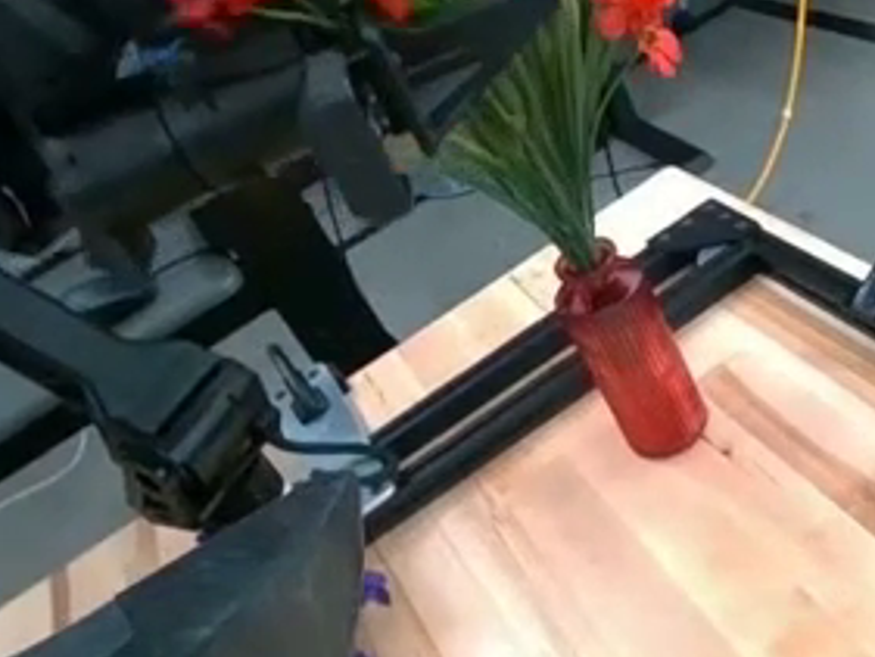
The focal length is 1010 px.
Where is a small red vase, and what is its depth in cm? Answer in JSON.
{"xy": [605, 303], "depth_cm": 53.2}
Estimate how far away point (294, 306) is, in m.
0.908
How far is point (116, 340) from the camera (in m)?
0.562
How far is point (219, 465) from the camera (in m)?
0.561
